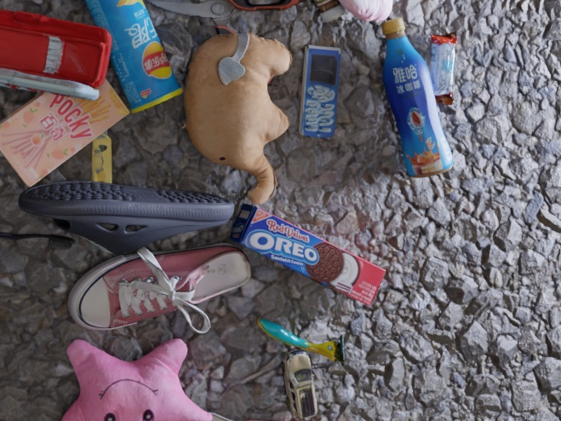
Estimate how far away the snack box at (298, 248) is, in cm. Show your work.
Opposite edges: (234, 219), (378, 288)
Real size parallel to the image plane ≈ 21.4 cm
Size in pixels = √((378 - 234)² + (288 - 219)²) = 160 px
Focal length ≈ 780 px
Depth = focal length · real size / size in pixels = 780 · 21.4 / 160 = 104.3 cm
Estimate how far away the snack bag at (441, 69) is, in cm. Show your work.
Opposite edges: (444, 35), (442, 104)
Real size parallel to the image plane ≈ 9.8 cm
Size in pixels = √((444 - 442)² + (104 - 35)²) = 69 px
Depth = focal length · real size / size in pixels = 780 · 9.8 / 69 = 110.8 cm
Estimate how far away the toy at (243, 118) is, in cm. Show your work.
Opposite edges: (255, 34), (249, 201)
Real size parallel to the image plane ≈ 21.5 cm
Size in pixels = √((255 - 249)² + (201 - 34)²) = 167 px
Depth = focal length · real size / size in pixels = 780 · 21.5 / 167 = 100.4 cm
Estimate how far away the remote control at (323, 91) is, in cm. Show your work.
Opposite edges: (323, 46), (316, 137)
Real size parallel to the image plane ≈ 12.4 cm
Size in pixels = √((323 - 316)² + (137 - 46)²) = 91 px
Depth = focal length · real size / size in pixels = 780 · 12.4 / 91 = 106.3 cm
